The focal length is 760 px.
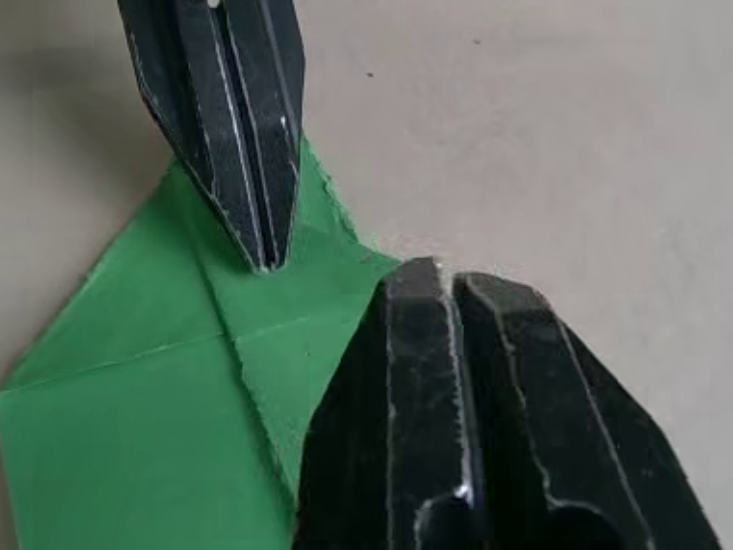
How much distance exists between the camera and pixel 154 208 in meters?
0.161

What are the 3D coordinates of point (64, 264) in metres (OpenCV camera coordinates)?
(-0.061, -0.002, 0.156)

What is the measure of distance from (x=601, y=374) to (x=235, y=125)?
0.301 feet

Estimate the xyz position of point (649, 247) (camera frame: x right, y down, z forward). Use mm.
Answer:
(66, -6, 171)

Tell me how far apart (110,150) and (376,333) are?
11.8 cm

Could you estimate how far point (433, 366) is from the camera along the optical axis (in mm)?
70

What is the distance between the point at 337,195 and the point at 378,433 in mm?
109

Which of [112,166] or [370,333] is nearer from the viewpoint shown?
[370,333]

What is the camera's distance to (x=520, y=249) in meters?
0.167

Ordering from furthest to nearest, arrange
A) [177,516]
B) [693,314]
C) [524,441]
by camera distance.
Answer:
[693,314] → [177,516] → [524,441]

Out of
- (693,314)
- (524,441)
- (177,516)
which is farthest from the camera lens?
(693,314)

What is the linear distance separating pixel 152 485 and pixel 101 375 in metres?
0.023

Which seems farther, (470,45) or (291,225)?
(470,45)

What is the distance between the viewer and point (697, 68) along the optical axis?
205mm

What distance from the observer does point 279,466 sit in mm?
138

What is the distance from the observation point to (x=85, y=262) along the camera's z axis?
0.517 ft

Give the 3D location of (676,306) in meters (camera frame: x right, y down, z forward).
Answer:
(0.068, 0.007, 0.164)

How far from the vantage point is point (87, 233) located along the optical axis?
16.1 cm

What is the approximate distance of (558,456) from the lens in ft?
0.209

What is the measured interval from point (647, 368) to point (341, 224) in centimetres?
7.1

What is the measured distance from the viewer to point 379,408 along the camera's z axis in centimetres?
6.7

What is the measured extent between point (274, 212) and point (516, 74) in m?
0.086

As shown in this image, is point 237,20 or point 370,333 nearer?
point 370,333
